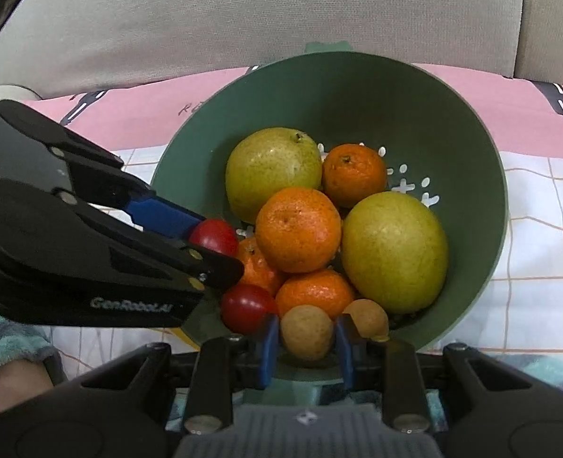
| the point at (303,15) distance to camera | 333 mm |
| camera-to-point at (38,186) distance | 109 mm |
| the point at (393,284) / the point at (303,15) distance | 306 mm |
| range to the point at (393,284) | 173 mm |
| depth reading for the point at (378,147) | 254 mm |
| farther item, the point at (494,199) vs the point at (128,284) | The point at (494,199) |
